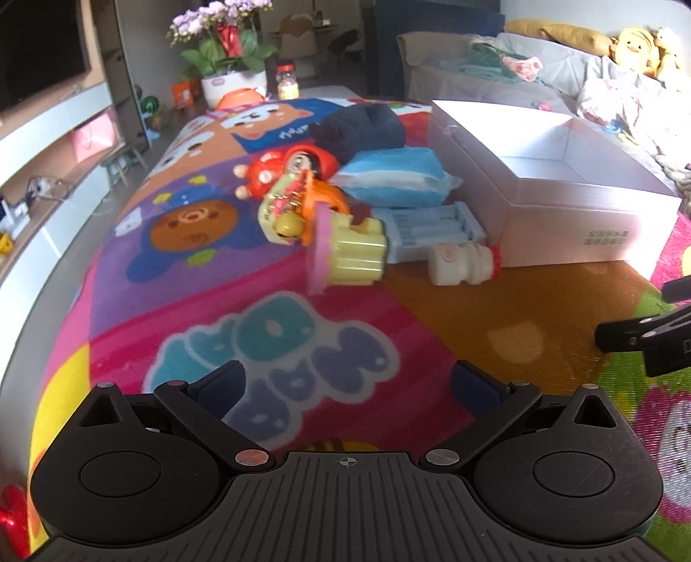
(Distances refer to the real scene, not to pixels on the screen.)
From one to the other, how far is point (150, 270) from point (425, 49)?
6.436 ft

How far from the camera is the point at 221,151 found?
1.181ft

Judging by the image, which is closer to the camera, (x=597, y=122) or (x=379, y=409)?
(x=379, y=409)

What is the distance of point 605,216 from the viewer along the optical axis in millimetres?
172

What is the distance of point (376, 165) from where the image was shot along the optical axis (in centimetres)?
19.6

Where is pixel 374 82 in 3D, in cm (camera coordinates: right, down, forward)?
(20.6, -142.9, 195.1)

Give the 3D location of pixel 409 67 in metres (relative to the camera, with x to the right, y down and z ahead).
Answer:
(0.381, -1.304, 1.584)

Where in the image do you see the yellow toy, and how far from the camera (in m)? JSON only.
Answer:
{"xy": [354, 255], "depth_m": 0.174}

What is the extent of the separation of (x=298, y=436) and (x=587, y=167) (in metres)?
0.393

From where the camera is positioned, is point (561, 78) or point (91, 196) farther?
point (91, 196)

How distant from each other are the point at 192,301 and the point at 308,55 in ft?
12.186

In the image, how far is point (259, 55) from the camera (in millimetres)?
915

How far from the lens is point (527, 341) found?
0.526ft

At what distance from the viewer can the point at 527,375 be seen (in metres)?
0.146

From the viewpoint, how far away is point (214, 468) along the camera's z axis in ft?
0.178

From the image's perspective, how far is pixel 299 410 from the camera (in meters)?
0.146

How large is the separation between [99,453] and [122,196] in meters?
2.022

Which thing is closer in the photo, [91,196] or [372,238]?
[372,238]
